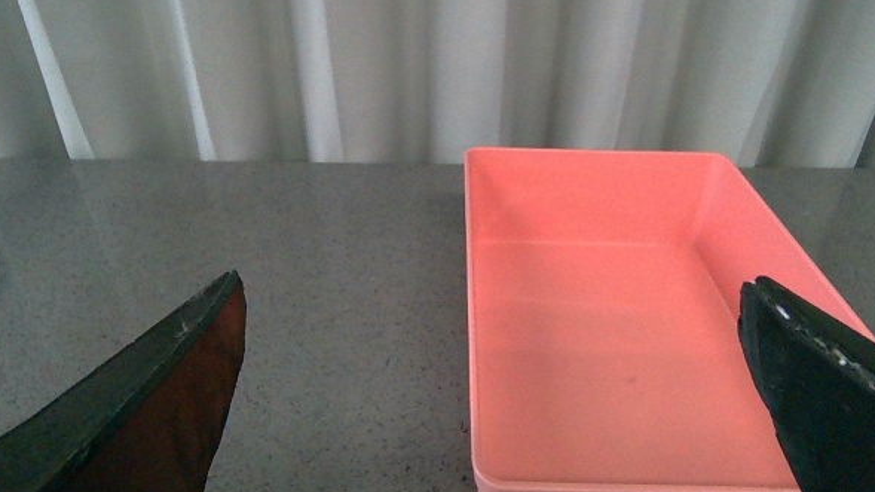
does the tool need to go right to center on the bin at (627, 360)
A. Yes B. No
A.
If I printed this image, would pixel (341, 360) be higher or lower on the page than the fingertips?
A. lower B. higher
A.
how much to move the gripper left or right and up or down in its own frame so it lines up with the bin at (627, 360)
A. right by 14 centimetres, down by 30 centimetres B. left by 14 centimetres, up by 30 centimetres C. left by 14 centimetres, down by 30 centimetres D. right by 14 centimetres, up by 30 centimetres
A.
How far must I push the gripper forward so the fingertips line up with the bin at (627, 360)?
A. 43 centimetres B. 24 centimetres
B.
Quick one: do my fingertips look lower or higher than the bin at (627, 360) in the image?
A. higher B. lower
A.
